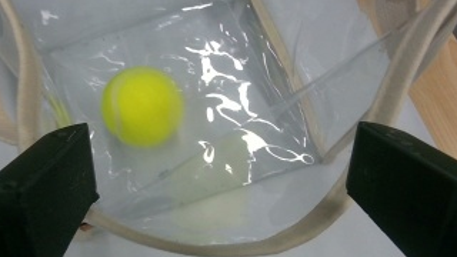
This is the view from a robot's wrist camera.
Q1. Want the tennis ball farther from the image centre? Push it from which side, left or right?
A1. Right

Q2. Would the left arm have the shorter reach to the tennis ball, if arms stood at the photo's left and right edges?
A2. Yes

